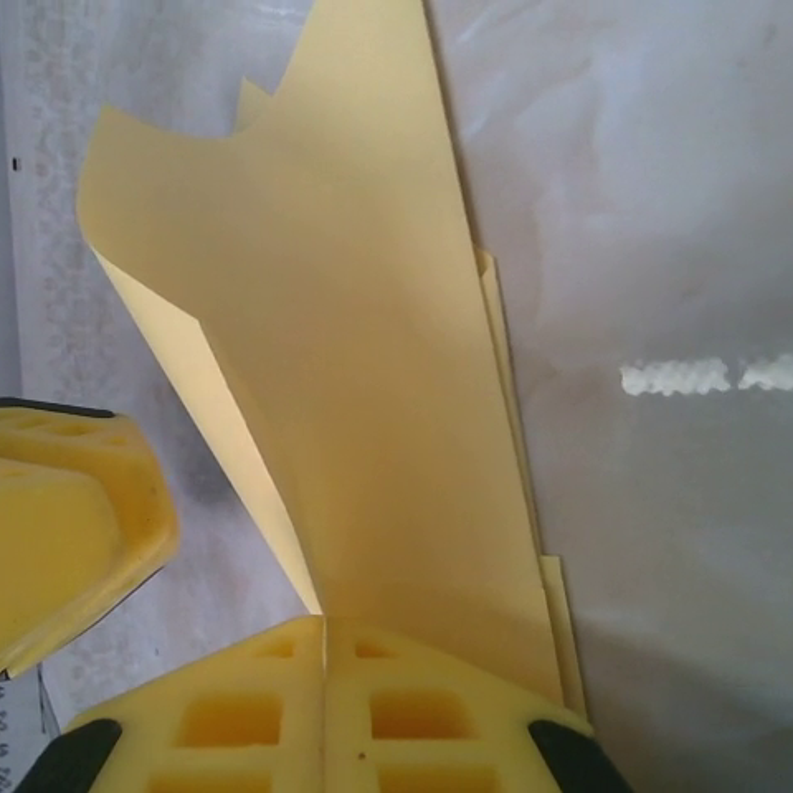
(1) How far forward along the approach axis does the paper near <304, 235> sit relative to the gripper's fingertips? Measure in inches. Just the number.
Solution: 1.3
